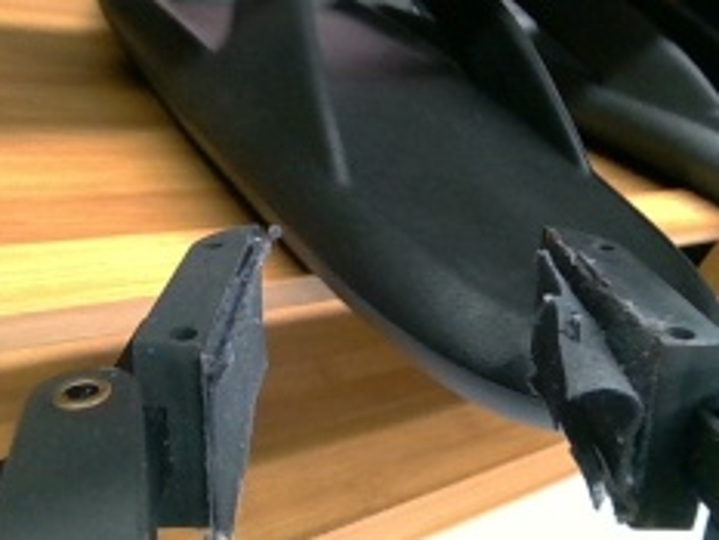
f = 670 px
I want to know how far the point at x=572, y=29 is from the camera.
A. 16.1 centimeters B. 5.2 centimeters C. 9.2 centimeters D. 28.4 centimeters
D. 28.4 centimeters
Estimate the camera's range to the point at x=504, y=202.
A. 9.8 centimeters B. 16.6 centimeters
B. 16.6 centimeters
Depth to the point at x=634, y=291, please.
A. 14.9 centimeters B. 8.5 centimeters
B. 8.5 centimeters
